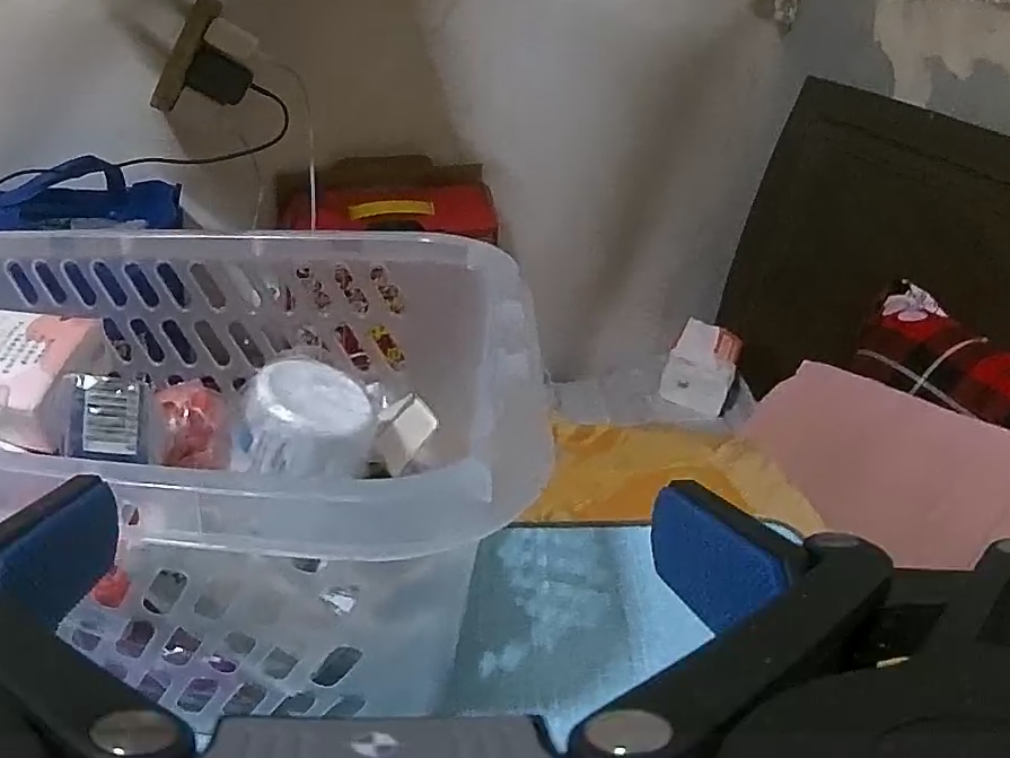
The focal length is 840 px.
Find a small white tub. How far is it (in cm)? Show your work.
Position in the image: (301, 419)
Edges: (242, 407), (377, 434)
Apparent size = √((377 - 242)² + (434 - 407)²) = 138 px
True size ≈ 4.2 cm
Depth = focal length · true size / apparent size = 840 · 4.2 / 138 = 25.6 cm
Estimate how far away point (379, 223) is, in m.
0.986
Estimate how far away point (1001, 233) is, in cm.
73.2
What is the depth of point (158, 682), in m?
0.247
